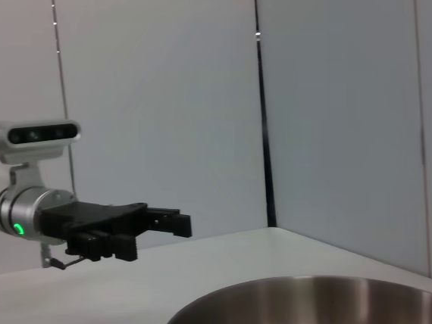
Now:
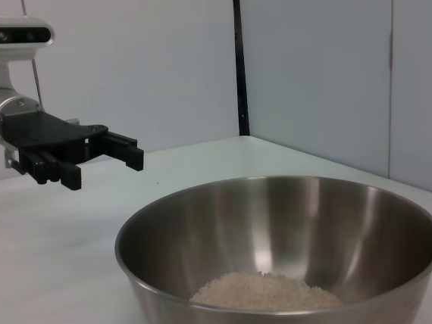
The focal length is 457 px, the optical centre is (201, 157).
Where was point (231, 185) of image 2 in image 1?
[276, 285]
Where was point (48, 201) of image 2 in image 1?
[78, 294]
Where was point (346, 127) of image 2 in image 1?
[382, 223]
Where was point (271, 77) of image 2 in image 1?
[301, 170]
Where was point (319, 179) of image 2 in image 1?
[367, 281]
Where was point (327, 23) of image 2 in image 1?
[357, 121]
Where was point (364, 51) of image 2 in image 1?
[396, 149]
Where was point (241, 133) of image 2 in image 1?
[269, 225]
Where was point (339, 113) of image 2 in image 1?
[373, 209]
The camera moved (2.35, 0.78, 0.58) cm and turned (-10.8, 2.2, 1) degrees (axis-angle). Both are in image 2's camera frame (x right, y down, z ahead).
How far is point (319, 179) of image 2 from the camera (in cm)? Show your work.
In image 1: (367, 281)
Lens distortion: small
With the camera's turn undone = (367, 281) rotated by (10.8, -2.2, -1) degrees = (344, 188)
Disparity in x = 344 - 319 = 25 px
Pixels from centre = 344 - 201 = 143 px
Depth = (focal length * move right - pixels from centre * move ahead) / disparity = (457 * 2.35 - 143 * 0.58) / 25 = (1073.95 - 82.94) / 25 = 991.01 / 25 = 39.6 cm
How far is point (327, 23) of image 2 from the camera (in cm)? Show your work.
In image 1: (357, 121)
Lens distortion: small
With the camera's turn undone = (357, 121) rotated by (10.8, -2.2, -1) degrees = (341, 30)
Disparity in x = 341 - 327 = 14 px
Pixels from centre = 341 - 201 = 140 px
Depth = (focal length * move right - pixels from centre * move ahead) / disparity = (457 * 2.35 - 140 * 0.58) / 14 = (1073.95 - 81.2) / 14 = 992.75 / 14 = 70.9 cm
